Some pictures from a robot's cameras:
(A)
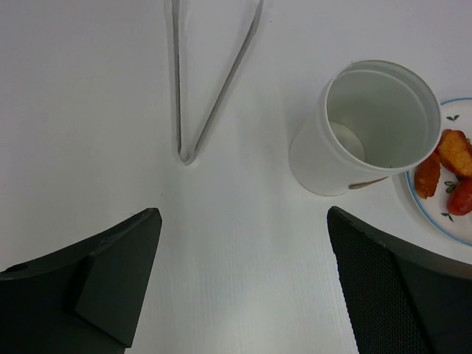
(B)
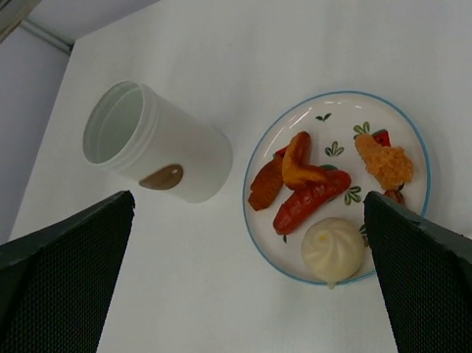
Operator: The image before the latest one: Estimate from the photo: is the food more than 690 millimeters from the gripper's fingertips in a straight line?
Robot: No.
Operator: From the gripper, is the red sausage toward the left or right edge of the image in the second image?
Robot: Right.
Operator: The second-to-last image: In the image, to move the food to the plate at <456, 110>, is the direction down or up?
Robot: Up.
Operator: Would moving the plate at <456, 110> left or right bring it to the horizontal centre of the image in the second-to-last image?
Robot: Left.
